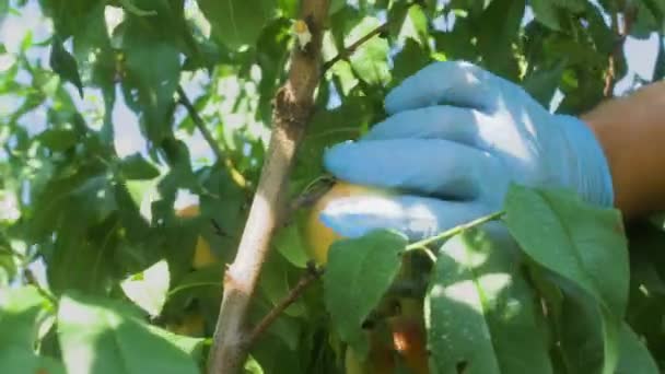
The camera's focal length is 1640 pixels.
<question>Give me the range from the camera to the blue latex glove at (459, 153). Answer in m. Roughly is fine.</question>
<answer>0.90 m</answer>
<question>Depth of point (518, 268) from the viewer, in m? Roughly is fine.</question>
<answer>0.82 m</answer>
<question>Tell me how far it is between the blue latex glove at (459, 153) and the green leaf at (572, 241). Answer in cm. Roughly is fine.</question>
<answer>14 cm</answer>
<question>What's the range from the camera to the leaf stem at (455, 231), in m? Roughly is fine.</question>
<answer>0.82 m</answer>
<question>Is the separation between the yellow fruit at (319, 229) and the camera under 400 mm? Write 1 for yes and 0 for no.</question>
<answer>0</answer>
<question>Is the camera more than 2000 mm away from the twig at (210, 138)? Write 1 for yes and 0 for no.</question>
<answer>0</answer>
